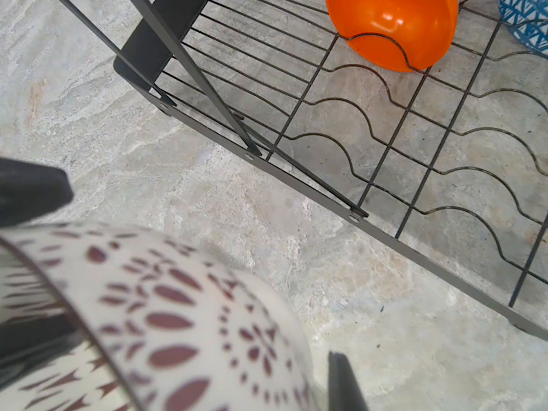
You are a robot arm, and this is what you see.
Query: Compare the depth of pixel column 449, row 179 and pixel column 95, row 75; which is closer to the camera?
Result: pixel column 449, row 179
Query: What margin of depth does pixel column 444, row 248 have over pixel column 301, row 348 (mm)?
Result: 207 mm
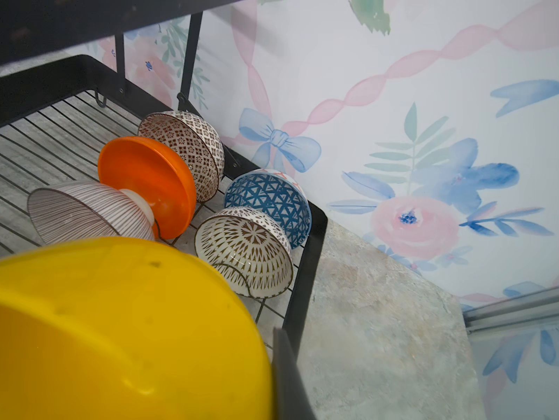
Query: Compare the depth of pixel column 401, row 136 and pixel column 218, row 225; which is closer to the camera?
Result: pixel column 218, row 225
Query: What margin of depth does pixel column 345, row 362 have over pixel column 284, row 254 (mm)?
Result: 49 mm
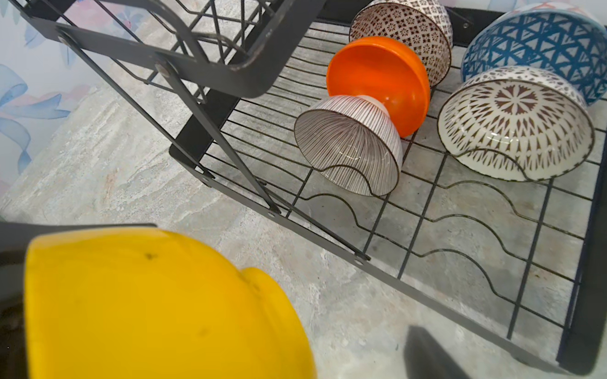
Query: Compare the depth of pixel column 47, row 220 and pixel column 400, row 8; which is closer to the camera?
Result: pixel column 400, row 8
